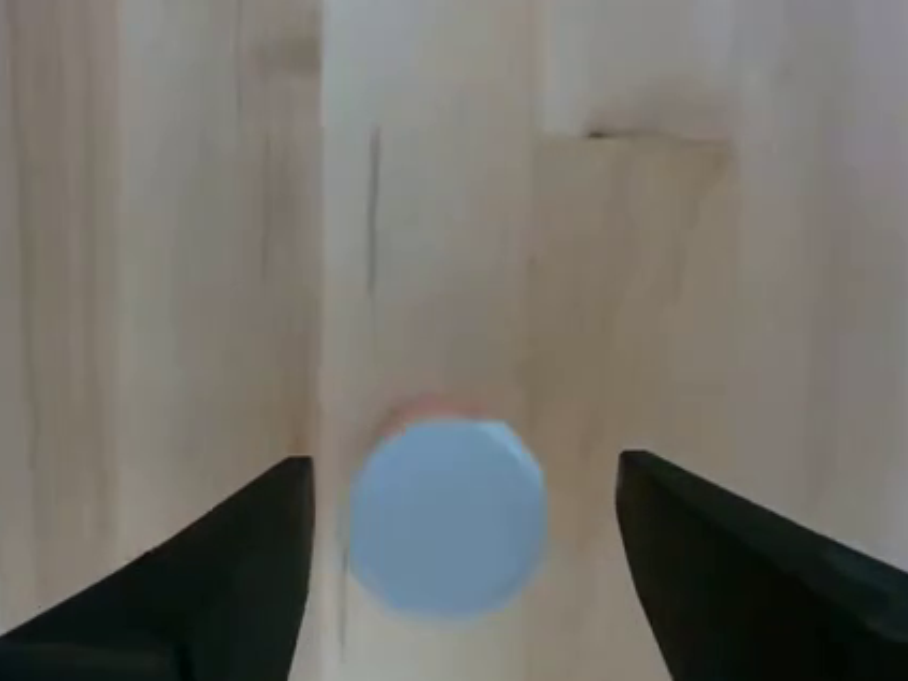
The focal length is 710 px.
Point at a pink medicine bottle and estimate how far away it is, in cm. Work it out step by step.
Position in the image: (447, 518)
Edge pixels: (348, 506), (546, 506)
Size in pixels = 546 − 348 = 198 px
Physical size ≈ 2.5 cm
Depth = focal length × physical size ÷ size in pixels = 710 × 2.5 ÷ 198 = 9.0 cm
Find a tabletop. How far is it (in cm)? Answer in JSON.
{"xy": [119, 226], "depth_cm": 14.8}
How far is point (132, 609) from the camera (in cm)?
6.4
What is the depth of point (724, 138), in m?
0.148
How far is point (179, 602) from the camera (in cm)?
6.5
